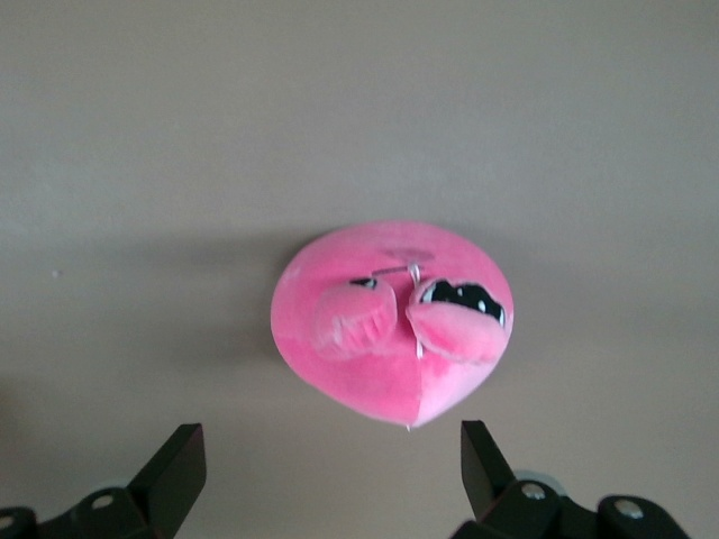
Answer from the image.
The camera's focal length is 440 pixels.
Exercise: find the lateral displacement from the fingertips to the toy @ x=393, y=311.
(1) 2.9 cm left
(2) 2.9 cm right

2

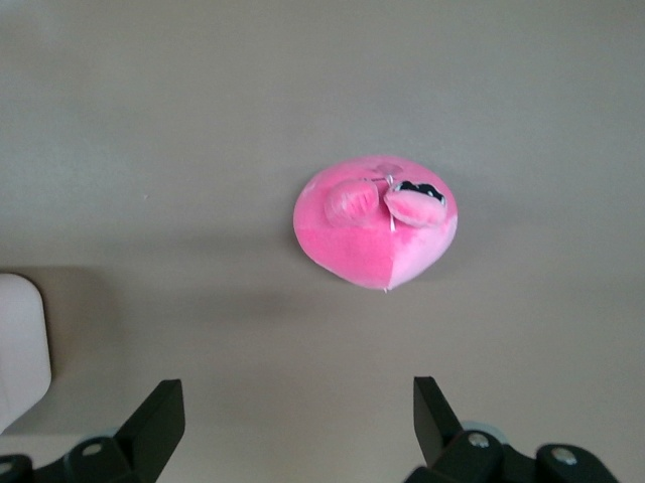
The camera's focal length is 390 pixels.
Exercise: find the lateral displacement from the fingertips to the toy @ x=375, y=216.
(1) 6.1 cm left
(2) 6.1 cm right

2

